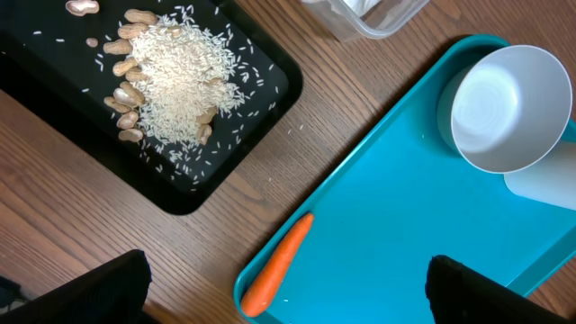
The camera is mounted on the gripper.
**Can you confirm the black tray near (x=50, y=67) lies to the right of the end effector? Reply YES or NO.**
NO

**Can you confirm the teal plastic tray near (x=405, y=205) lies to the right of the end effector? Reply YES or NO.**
YES

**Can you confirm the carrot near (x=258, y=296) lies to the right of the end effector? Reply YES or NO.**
NO

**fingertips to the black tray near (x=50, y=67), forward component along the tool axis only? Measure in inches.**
About 8.5 in.

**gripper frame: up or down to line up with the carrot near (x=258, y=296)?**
In the gripper's frame, pointing straight at the carrot near (x=258, y=296) requires the gripper to move down.

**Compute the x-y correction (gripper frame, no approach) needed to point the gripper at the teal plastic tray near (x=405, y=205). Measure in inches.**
Move the gripper 5.4 in right and 4.8 in down.

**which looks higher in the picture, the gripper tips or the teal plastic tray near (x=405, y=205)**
In the picture, the teal plastic tray near (x=405, y=205) appears higher than the gripper tips.

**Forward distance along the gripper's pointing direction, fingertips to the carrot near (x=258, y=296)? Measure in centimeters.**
15.2 cm more.

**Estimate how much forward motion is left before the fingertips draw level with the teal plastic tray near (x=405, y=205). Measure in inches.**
Still 8.4 in.

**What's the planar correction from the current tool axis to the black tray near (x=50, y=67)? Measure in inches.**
To center the black tray near (x=50, y=67) on the tool axis, the gripper moves 8.9 in left and 1.3 in up.

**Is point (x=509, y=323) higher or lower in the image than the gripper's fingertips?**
In the image, point (x=509, y=323) appears lower than the gripper's fingertips.

